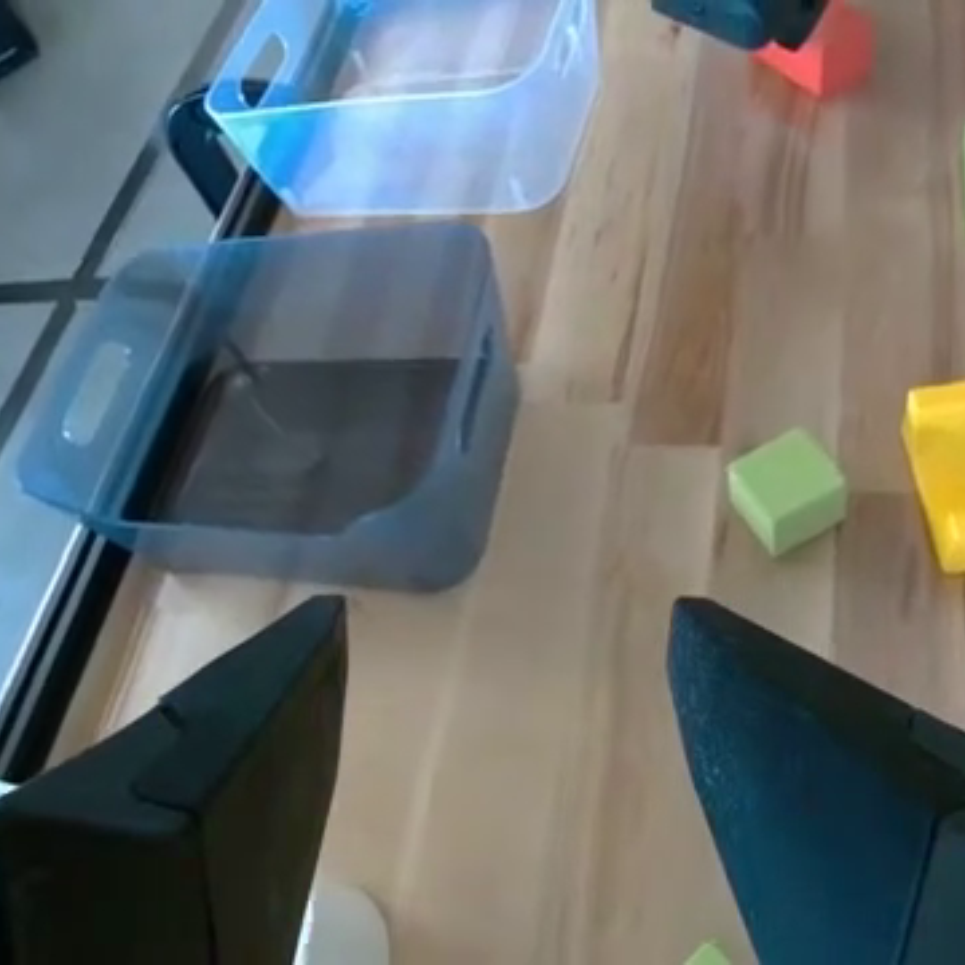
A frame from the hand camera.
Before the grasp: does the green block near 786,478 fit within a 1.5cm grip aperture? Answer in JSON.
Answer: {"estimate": false}
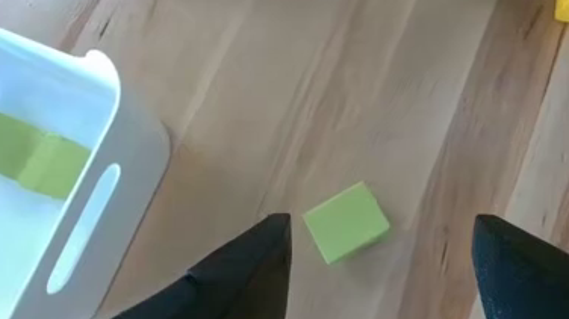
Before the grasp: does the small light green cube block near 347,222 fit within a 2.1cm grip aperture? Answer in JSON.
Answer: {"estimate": false}
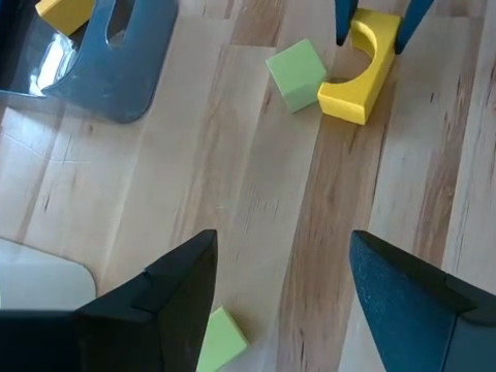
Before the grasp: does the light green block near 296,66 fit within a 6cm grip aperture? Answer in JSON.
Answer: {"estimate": true}
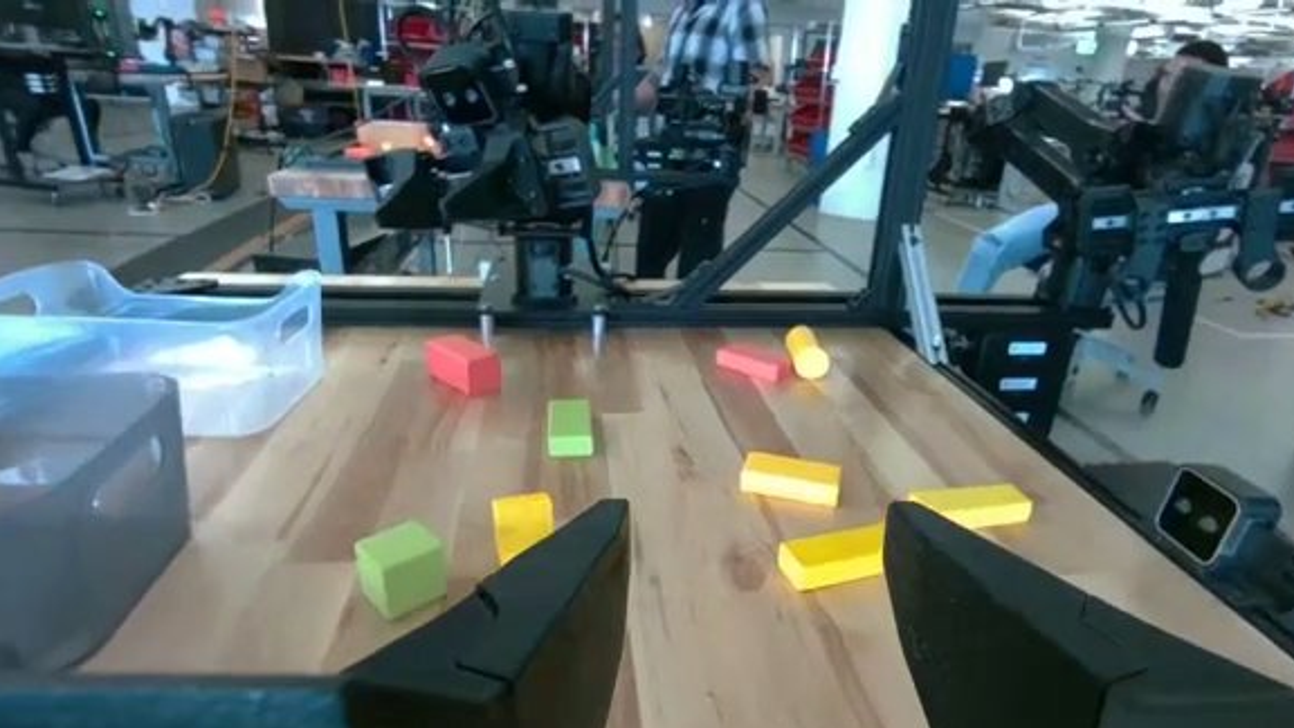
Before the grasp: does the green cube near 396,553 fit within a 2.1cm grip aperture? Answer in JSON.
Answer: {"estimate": false}
